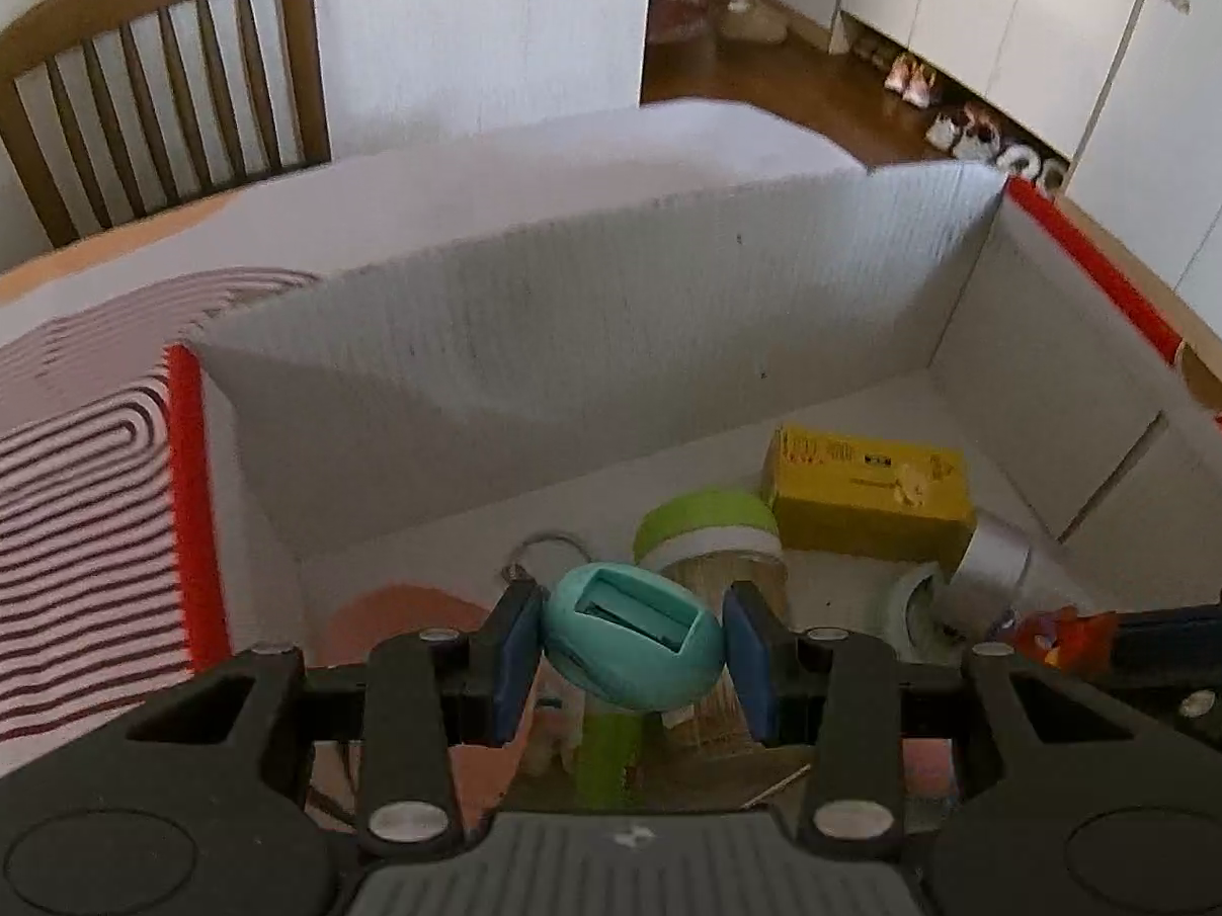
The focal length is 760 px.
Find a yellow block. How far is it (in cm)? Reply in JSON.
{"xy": [839, 494], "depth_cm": 24.2}
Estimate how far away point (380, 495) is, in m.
0.24
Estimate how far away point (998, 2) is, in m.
1.68
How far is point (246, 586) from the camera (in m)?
0.15
